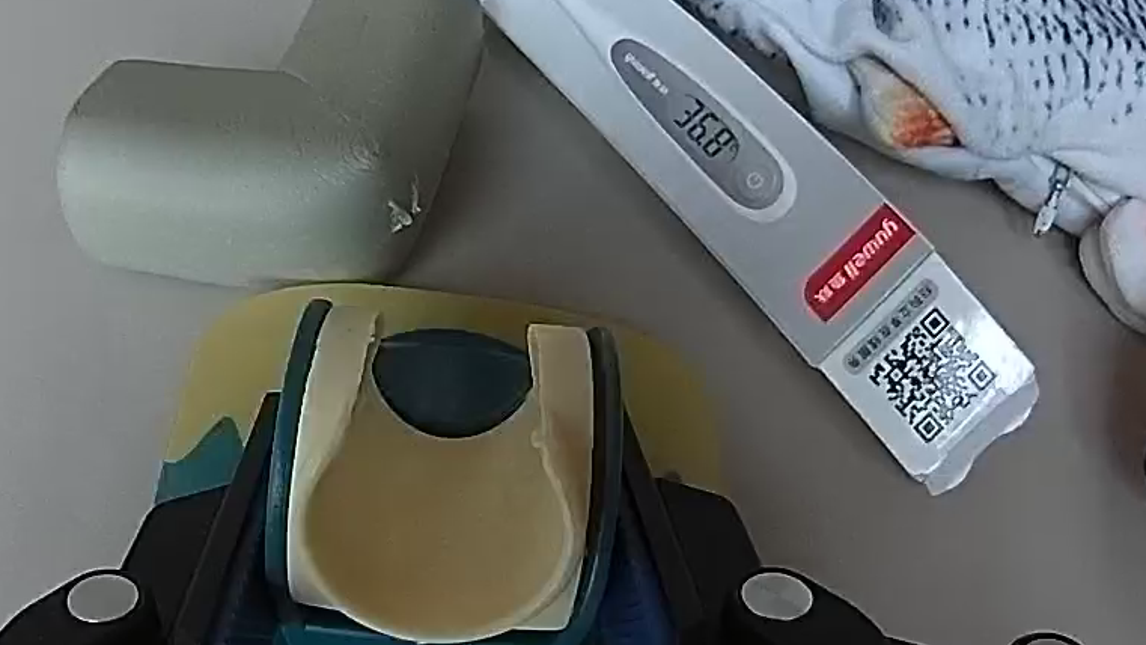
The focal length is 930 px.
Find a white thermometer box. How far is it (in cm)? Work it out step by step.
Pixel: (771, 196)
Edges: (663, 199), (778, 92)
Size in pixels = sqrt((778 - 663)^2 + (199 - 92)^2) = 157 px
True size ≈ 2.6 cm
Distance from the camera = focal length * true size / size in pixels = 930 * 2.6 / 157 = 15.4 cm
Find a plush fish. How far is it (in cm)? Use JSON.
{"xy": [1131, 107], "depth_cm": 14.6}
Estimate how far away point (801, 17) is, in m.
0.167
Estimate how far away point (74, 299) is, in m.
0.154
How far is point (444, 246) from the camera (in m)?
0.165
